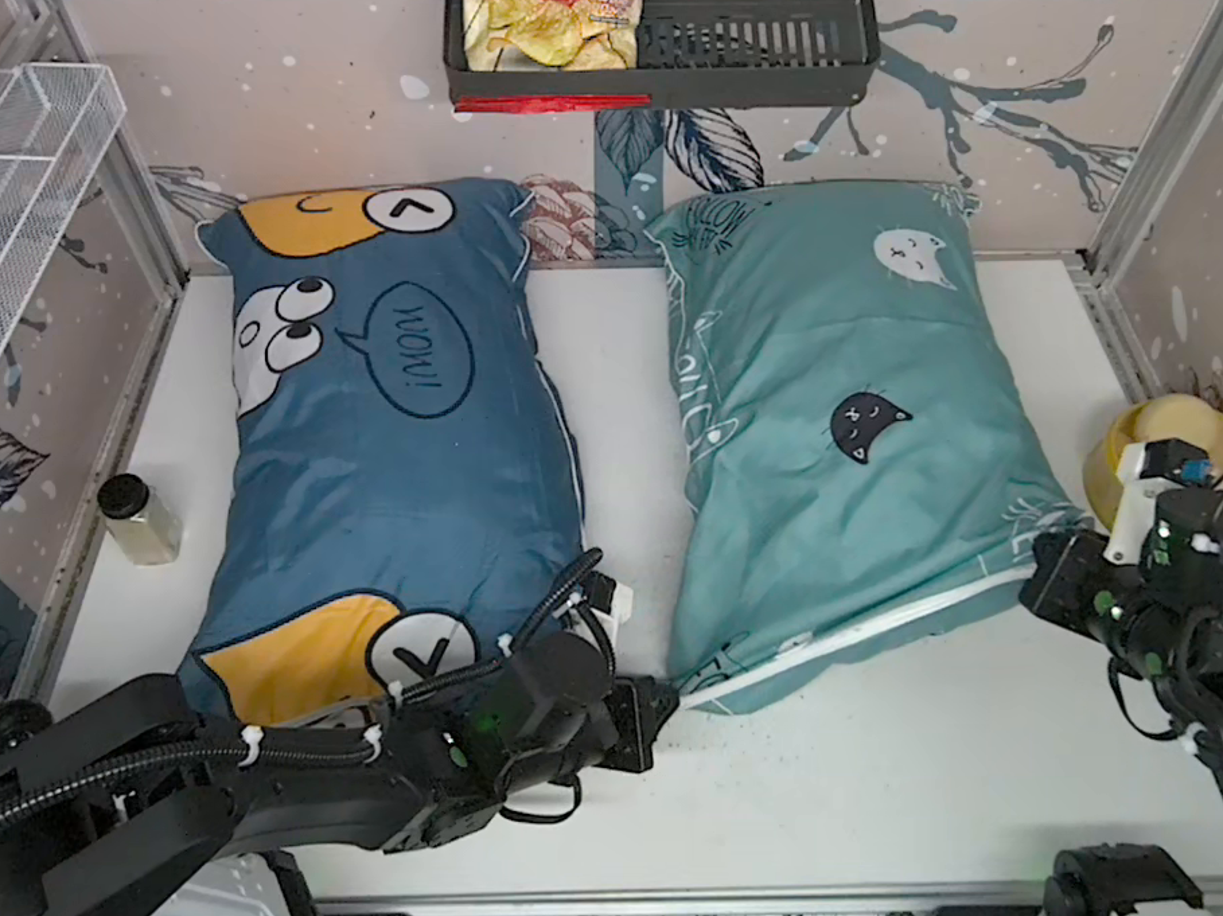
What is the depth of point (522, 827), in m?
0.720
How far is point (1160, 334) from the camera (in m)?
1.172
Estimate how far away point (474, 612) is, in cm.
83.9
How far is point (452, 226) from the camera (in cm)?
108.9
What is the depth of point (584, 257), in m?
1.276
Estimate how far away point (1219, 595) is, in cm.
53.4
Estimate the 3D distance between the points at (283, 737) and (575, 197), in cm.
80.9
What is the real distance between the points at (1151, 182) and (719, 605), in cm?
76.0
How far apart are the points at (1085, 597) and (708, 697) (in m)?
0.314
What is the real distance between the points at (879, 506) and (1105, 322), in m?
0.572
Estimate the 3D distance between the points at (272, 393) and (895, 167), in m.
0.771
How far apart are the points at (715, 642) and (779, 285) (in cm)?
36.1
